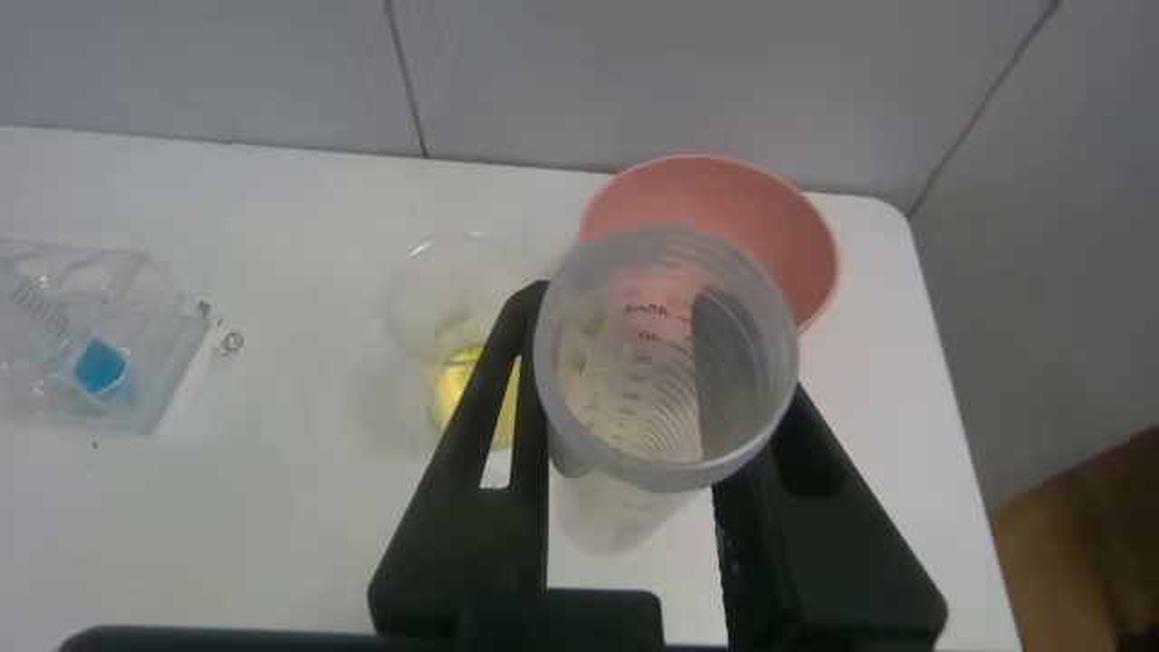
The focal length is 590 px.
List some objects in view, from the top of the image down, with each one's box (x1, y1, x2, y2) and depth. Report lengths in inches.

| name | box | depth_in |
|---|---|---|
| pink bowl | [580, 156, 838, 331] | 15.0 |
| clear plastic cup | [384, 232, 529, 447] | 15.8 |
| clear plastic package | [0, 239, 208, 433] | 13.0 |
| yellow object | [431, 346, 520, 449] | 14.4 |

